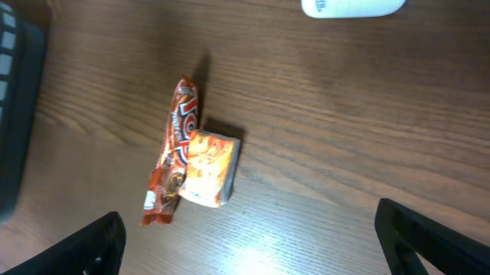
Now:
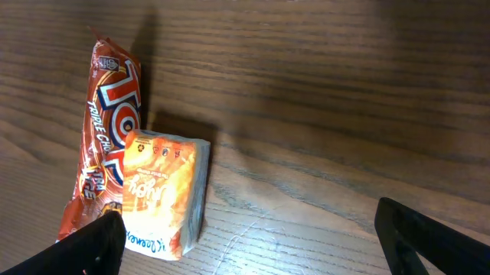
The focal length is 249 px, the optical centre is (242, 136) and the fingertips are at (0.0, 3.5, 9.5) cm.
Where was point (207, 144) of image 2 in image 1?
[238, 141]
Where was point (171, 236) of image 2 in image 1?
[215, 193]
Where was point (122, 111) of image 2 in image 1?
[189, 118]
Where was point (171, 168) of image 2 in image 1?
[218, 154]
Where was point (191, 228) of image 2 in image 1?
[225, 191]
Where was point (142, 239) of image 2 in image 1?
[197, 193]
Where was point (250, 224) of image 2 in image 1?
[261, 191]
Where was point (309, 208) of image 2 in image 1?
[297, 184]
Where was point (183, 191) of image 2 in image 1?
[224, 168]
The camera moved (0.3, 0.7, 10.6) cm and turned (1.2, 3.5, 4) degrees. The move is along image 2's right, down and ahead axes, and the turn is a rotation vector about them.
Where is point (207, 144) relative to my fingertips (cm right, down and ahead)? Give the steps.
In image 1: (238, 141)
Lens distortion: small
Without the rotation = (238, 141) rotated by (-1.2, -3.5, -4) degrees = (223, 147)
Disparity in x = 223 - 207 = 16 px
Pixels from centre = 223 - 242 = -19 px
Depth = (focal length * move right - pixels from centre * move ahead) / disparity = (249 * 0.3 - (-19) * 10.6) / 16 = (74.7 - (-201.4)) / 16 = 276.1 / 16 = 17.3 cm
Right of the camera = (x - centre x) * depth / focal length = (207 - 242) * 17.3 / 249 = -2.4 cm
Down from the camera = (y - centre y) * depth / focal length = (144 - 136) * 17.3 / 249 = 0.6 cm
Offset = (right, down, depth) - fingertips = (-2.4, 0.6, 17.3) - (0.0, 3.5, 9.5) = (-2.4, -2.9, 7.8) cm
Between the fingers? no
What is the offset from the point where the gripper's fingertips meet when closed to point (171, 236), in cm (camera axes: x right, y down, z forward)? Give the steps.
In image 1: (215, 193)
Lens distortion: small
Without the rotation = (215, 193) rotated by (-1.2, -3.5, -4) degrees = (204, 201)
Disparity in y = 201 - 236 = -35 px
Pixels from centre = 201 - 136 = 65 px
Depth = (focal length * move down - pixels from centre * move ahead) / disparity = (249 * 0.7 - 65 * 10.6) / (-35) = (174.3 - 689) / (-35) = -514.7 / (-35) = 14.7 cm
Right of the camera = (x - centre x) * depth / focal length = (171 - 242) * 14.7 / 249 = -4.2 cm
Down from the camera = (y - centre y) * depth / focal length = (236 - 136) * 14.7 / 249 = 5.9 cm
Offset = (right, down, depth) - fingertips = (-4.2, 5.9, 14.7) - (0.0, 3.5, 9.5) = (-4.2, 2.4, 5.2) cm
Between the fingers? no
